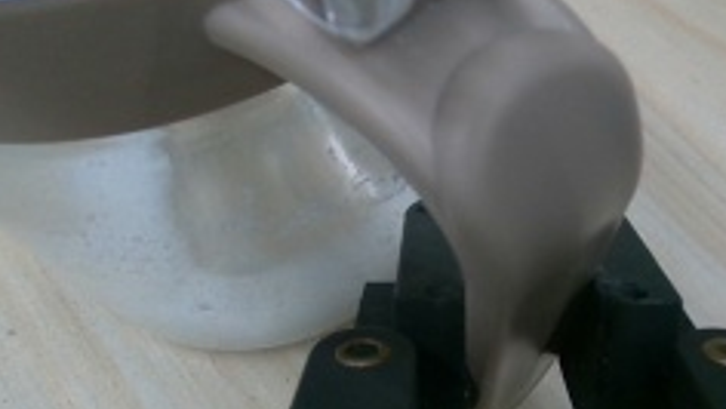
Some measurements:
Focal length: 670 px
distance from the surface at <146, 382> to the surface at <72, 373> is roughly 1.4cm
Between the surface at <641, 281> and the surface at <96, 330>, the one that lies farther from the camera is the surface at <96, 330>.
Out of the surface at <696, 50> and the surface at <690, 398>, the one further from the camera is the surface at <696, 50>.
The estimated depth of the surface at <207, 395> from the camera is 12.7cm.
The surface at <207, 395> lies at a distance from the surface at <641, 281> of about 8.4cm.
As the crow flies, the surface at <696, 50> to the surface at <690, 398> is 11.5cm.
